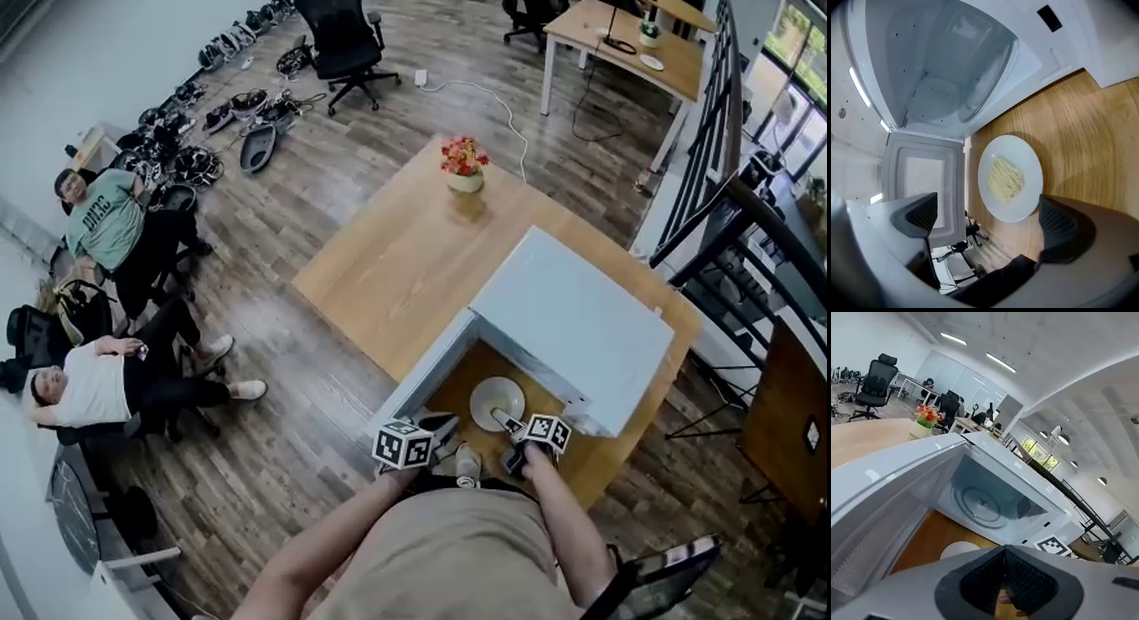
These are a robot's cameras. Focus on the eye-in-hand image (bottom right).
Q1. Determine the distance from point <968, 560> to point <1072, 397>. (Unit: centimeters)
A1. About 230.3 centimeters.

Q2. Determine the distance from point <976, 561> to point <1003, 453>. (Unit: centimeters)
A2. About 34.4 centimeters.

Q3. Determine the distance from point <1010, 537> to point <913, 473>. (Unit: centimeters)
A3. About 38.8 centimeters.

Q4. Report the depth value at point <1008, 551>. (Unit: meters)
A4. About 0.083 meters.

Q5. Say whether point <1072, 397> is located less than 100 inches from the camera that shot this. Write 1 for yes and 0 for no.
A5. 1

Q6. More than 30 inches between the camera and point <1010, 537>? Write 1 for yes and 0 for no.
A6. 0

